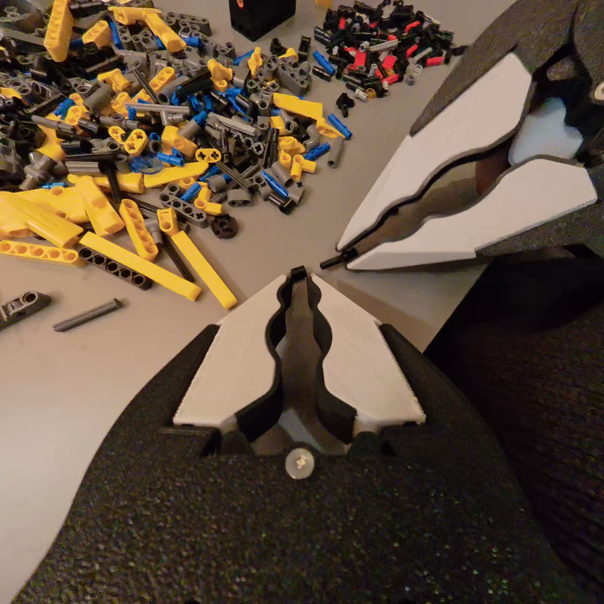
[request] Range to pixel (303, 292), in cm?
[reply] That's 15.5 centimeters.
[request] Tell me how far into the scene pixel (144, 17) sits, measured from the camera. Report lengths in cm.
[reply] 18.9 centimeters from the camera.
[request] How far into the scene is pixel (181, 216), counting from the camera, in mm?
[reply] It's 154 millimeters away.
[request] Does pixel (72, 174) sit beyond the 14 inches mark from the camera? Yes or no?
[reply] no
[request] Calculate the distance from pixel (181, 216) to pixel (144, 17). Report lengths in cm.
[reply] About 16.9 centimeters, straight-line.
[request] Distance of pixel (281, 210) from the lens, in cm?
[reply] Pixel (281, 210) sits about 16.6 centimeters away.
